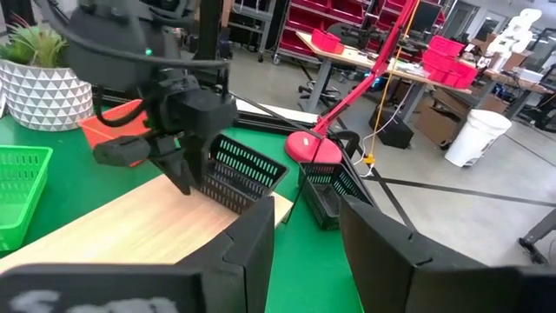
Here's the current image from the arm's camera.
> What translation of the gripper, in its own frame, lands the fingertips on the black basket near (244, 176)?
left: 7.1 centimetres; down: 14.4 centimetres; forward: 34.4 centimetres
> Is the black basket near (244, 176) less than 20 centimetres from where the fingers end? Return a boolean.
false
